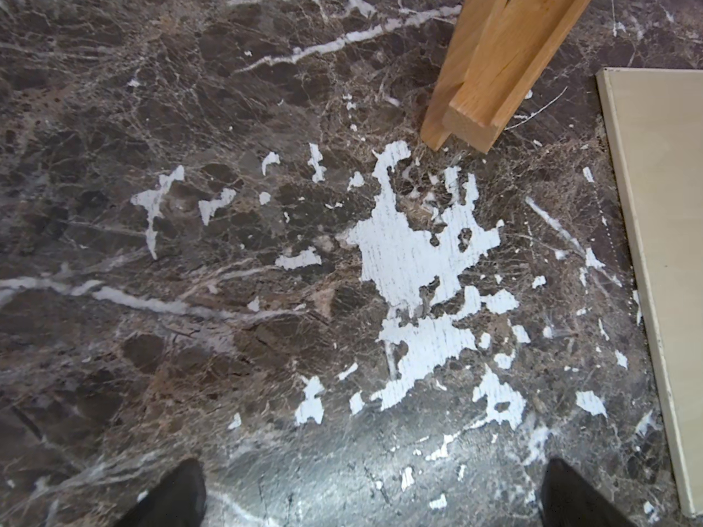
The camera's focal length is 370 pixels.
depth reading for the point at (462, 228):
8.7 inches
the point at (367, 198) distance from the point at (657, 216):
8.6 inches
further back: the point at (204, 456) or the point at (657, 216):
The point at (657, 216)
distance camera to the point at (430, 305):
8.3 inches
the point at (300, 342) depth (from camera):
7.5 inches
depth of the point at (324, 140):
8.1 inches
the point at (367, 198) distance to camera:
8.2 inches
